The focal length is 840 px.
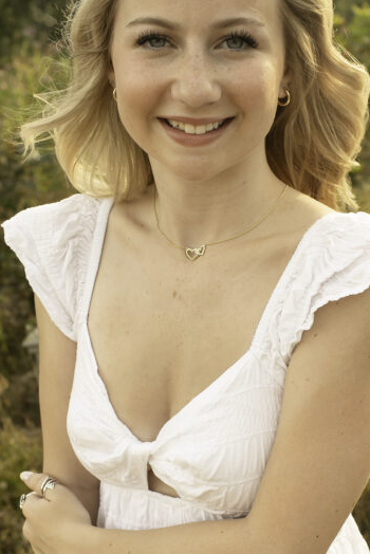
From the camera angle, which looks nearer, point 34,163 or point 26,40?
point 34,163

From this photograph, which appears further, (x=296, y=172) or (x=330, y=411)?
(x=296, y=172)

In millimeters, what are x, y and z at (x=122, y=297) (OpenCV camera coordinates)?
(-111, 37, 1487)

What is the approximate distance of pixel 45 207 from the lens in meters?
1.63

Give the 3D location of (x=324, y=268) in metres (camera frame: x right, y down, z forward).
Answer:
(0.20, -0.01, 1.20)

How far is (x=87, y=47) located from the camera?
155cm

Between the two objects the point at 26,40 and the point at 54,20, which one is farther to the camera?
the point at 26,40

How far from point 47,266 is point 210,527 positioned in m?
0.59

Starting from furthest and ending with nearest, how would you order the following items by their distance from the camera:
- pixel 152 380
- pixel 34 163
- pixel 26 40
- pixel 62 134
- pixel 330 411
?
pixel 26 40
pixel 34 163
pixel 62 134
pixel 152 380
pixel 330 411

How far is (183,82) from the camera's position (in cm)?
126

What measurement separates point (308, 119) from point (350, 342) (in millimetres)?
519

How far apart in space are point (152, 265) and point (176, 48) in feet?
1.26

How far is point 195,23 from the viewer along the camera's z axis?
125cm

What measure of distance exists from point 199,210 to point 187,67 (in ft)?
0.88

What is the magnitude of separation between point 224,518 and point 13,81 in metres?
5.99

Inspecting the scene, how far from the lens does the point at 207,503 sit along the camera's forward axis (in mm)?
1265

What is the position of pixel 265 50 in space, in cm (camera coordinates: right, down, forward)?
(12, -35, 130)

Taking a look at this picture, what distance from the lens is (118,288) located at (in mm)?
1504

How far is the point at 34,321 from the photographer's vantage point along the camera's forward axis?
3.57m

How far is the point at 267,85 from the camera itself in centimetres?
130

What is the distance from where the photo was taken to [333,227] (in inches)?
50.0

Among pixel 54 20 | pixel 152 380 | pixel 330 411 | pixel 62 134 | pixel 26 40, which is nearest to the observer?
pixel 330 411

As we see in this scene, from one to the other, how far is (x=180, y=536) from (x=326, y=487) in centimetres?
24
